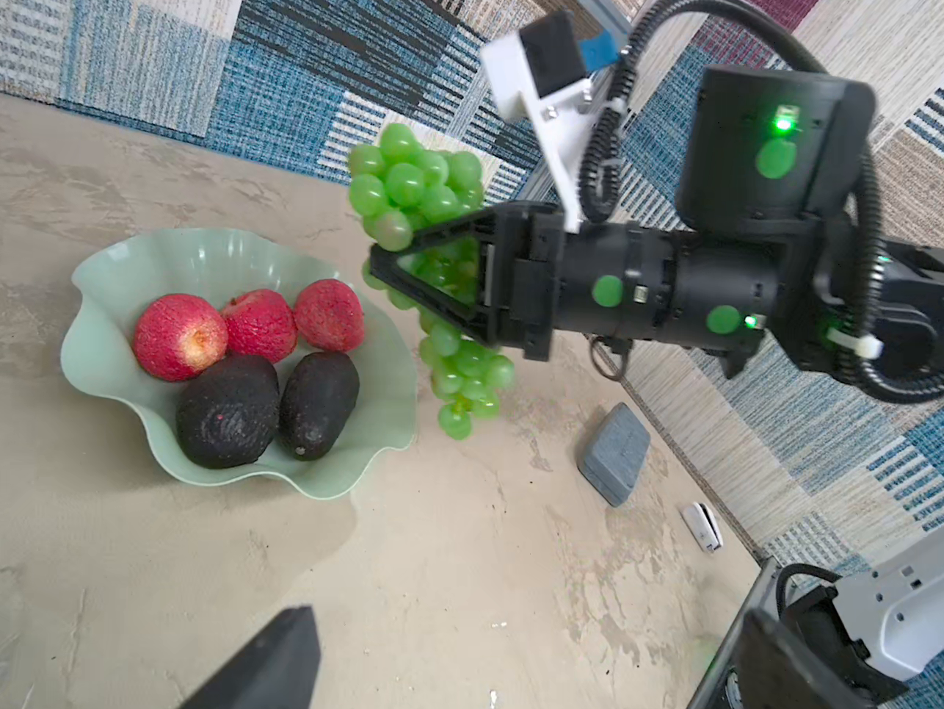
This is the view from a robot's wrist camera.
Q1. the pale green fruit bowl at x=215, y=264 less than 90 cm from the end effector fingertips
Answer in JSON.
A1. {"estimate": true}

Q2. So how far away from us is the red fruit at x=180, y=330 in this picture (centimetres)? Answer in JSON.
A2. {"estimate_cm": 32.1}

Q3. Left or right: which way must the jaws travel to line up with the red fruit at x=180, y=330? Answer in JSON.
A3. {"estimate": "left"}

